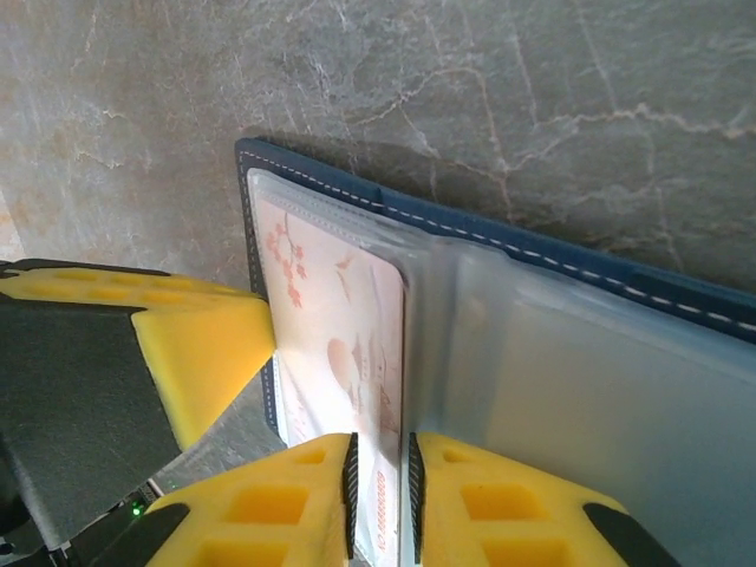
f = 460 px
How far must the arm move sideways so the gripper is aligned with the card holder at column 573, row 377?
2.8 cm to the right.
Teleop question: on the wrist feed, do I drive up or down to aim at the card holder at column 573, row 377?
Up.
